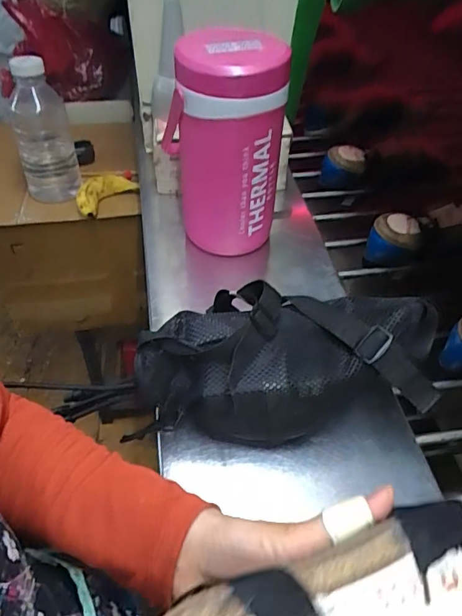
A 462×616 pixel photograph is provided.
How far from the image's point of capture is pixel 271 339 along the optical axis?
0.41 m

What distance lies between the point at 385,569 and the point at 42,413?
0.26 metres

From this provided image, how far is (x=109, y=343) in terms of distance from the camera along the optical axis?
1.17 meters

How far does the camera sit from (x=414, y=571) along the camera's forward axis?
21.4 cm

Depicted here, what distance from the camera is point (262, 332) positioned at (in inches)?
16.02

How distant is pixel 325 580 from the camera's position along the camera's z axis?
0.676ft

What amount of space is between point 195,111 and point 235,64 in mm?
60

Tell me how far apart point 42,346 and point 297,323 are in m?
1.15

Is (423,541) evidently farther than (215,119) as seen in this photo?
No

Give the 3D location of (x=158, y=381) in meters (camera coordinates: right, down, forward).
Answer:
(-0.063, 0.063, 0.418)

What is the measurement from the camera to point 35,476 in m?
0.31

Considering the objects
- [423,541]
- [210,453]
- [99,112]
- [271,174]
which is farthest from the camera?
[99,112]

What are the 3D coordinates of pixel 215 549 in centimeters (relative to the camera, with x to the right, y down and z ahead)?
(-0.8, 12.5, 25.1)

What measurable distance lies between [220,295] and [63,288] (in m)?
0.52

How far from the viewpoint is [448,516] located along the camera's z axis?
24.0 centimetres

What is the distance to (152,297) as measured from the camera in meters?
0.57

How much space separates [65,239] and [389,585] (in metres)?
0.78

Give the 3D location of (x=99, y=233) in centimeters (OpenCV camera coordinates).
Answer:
(-22.9, -12.9, 84.8)

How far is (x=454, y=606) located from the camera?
211mm

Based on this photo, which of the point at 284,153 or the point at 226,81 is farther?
the point at 284,153

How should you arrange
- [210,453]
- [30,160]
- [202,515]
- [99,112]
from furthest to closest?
[99,112] > [30,160] > [210,453] > [202,515]

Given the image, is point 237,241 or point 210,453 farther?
point 237,241

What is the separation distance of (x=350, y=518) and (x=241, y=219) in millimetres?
401
